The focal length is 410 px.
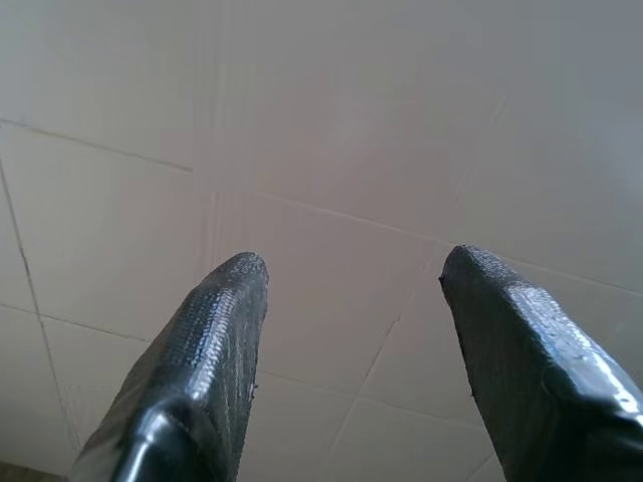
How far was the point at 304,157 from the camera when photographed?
12.78 inches

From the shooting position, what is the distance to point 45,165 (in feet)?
1.159

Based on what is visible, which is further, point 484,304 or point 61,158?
point 61,158

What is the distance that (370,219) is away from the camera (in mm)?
349

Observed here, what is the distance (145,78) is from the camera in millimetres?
303

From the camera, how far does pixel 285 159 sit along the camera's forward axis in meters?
0.327

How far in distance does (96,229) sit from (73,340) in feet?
0.590

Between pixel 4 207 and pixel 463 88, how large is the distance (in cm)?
42.0

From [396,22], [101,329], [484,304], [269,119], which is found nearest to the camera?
[484,304]

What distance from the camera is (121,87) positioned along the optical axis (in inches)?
12.17

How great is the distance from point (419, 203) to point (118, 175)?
0.853 ft

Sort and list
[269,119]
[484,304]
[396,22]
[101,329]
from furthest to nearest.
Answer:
[101,329]
[269,119]
[396,22]
[484,304]

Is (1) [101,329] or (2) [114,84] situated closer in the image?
(2) [114,84]

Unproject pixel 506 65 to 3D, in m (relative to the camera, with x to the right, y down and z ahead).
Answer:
(0.126, -0.116, 0.276)

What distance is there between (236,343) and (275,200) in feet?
0.929

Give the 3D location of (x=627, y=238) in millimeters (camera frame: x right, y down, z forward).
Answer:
(256, 3, 339)

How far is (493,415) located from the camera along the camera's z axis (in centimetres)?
7.3

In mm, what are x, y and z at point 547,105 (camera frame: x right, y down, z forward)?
(160, -92, 288)

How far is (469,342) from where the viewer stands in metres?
0.085

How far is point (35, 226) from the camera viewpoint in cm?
39.1

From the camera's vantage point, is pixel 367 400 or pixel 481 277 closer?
pixel 481 277

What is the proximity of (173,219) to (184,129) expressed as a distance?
88mm

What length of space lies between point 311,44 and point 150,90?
0.424 ft
